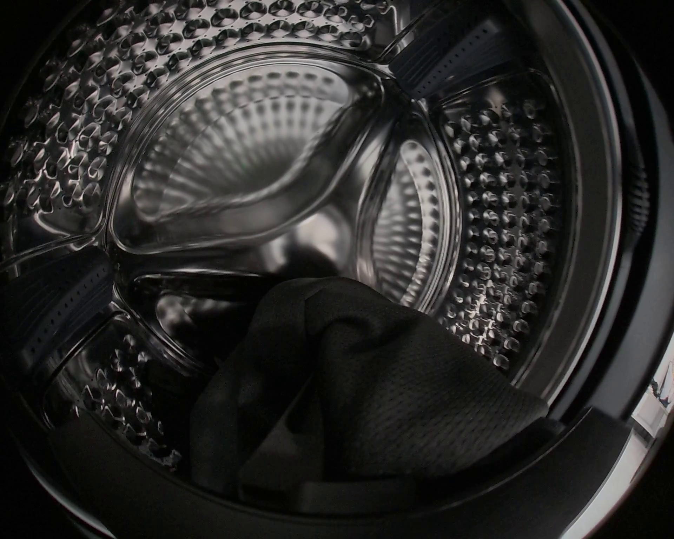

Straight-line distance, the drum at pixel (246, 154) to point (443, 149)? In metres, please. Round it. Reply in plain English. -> The segment joining the drum at pixel (246, 154) and point (443, 149) has a length of 0.28 metres.
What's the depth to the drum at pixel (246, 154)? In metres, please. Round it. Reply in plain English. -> Relative to the camera, the drum at pixel (246, 154) sits at a depth of 0.16 metres.
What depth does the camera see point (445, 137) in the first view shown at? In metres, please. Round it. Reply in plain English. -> Along the camera's viewing axis, point (445, 137) in the first view shown is 0.21 metres out.
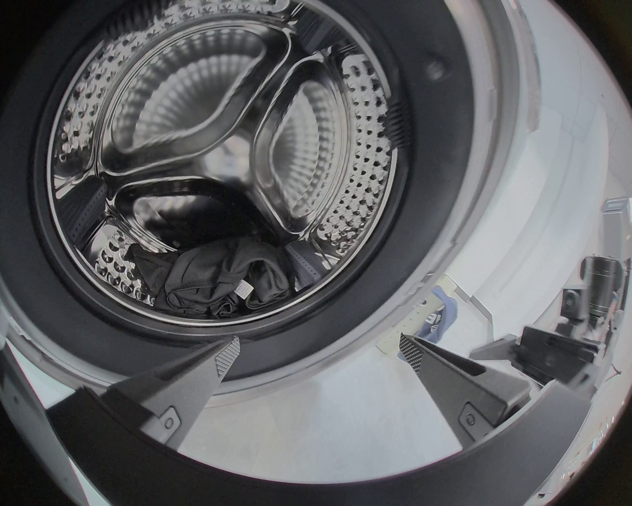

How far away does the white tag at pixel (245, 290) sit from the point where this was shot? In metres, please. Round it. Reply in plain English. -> The white tag at pixel (245, 290) has a depth from the camera of 0.22 metres.
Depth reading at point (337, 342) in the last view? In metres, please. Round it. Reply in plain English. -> From the look of it, point (337, 342) in the last view is 0.18 metres from the camera.
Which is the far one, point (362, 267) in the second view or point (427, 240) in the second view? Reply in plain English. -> Of the two, point (362, 267) in the second view and point (427, 240) in the second view, the farther is point (362, 267) in the second view.
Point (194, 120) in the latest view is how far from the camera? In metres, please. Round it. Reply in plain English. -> From the lens, point (194, 120) in the latest view is about 0.18 metres away.
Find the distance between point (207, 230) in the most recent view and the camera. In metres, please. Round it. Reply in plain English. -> The camera is separated from point (207, 230) in the most recent view by 0.33 metres.
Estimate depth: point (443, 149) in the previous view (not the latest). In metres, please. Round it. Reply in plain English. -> From where the picture was taken, point (443, 149) in the previous view (not the latest) is about 0.23 metres away.
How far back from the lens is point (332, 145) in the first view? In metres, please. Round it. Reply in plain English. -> The estimated depth of point (332, 145) in the first view from the camera is 0.17 metres.
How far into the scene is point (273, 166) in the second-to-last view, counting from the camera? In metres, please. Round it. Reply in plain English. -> The scene depth at point (273, 166) in the second-to-last view is 0.16 metres.
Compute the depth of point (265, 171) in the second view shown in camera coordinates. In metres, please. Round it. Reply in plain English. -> The distance between the lens and point (265, 171) in the second view shown is 0.29 metres.
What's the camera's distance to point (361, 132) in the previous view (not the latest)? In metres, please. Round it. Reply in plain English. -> The camera is separated from point (361, 132) in the previous view (not the latest) by 0.18 metres.
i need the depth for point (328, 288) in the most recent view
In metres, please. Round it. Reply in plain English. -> From where the picture was taken, point (328, 288) in the most recent view is about 0.22 metres away.
